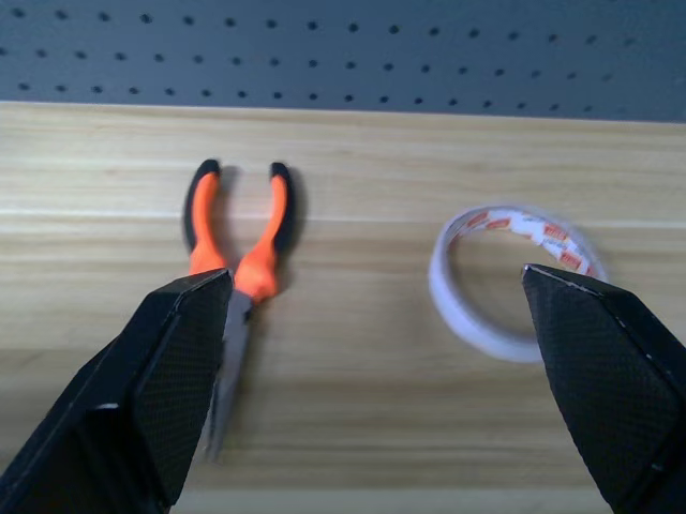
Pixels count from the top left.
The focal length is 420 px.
how far apart the point at [581, 412] and the point at [352, 379]
Use centimeters. Just the number.

12.7

Which one's further back, the point at [581, 412] or the point at [352, 379]?

point at [352, 379]

Distance of the point at [367, 323] from the lens, in centimeters? Just the number.

21.1

Let me know whether the point at [277, 344] is farther from the camera than 40 cm.

no

Estimate the distance between the camera and the point at [287, 348]. Use centimeters. Just the number.

20.2

